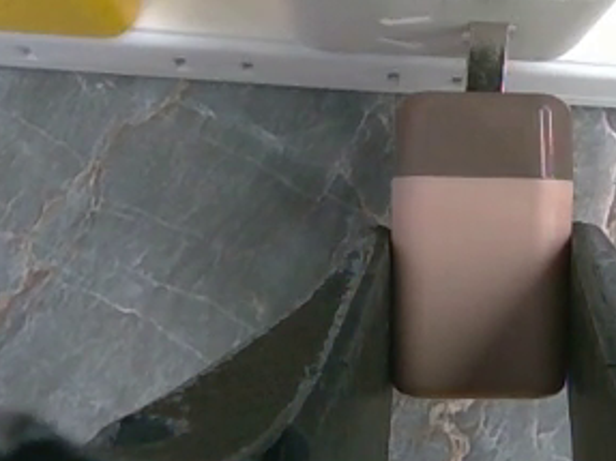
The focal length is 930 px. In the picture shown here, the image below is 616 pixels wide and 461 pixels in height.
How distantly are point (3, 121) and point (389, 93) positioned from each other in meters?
0.08

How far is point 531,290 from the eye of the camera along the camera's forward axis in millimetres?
130

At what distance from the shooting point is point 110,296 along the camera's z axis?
20.2 centimetres

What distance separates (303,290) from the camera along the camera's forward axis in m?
0.20

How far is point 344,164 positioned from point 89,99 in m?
0.06

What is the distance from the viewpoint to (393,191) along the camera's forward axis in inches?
5.28

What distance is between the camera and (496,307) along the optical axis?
0.13 m

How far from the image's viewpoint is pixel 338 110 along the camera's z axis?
0.20 m

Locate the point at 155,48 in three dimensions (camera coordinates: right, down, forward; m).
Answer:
(-0.028, -0.034, 0.180)

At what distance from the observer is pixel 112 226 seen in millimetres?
203

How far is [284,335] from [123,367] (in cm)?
10.5

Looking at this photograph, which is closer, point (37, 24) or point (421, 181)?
point (421, 181)

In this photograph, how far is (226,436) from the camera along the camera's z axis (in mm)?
76

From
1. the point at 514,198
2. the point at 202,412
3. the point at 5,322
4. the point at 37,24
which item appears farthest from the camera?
the point at 5,322

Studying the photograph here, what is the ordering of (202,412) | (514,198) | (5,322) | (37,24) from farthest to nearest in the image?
1. (5,322)
2. (37,24)
3. (514,198)
4. (202,412)

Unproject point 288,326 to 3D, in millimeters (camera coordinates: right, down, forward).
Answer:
(-2, 10, 106)

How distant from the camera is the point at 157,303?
0.20 metres

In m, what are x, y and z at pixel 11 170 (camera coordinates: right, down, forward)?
(-0.059, -0.013, 0.205)

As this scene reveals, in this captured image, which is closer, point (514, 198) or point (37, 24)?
point (514, 198)

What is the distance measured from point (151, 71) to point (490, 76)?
7.9cm

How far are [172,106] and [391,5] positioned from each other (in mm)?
78

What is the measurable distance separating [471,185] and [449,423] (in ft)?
0.27
